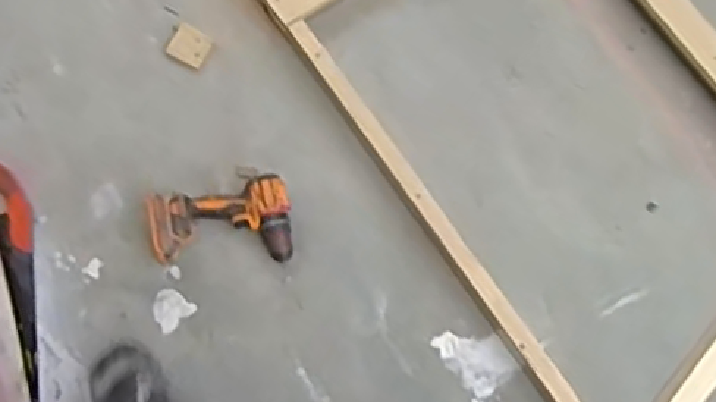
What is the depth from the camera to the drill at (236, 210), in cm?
143.3
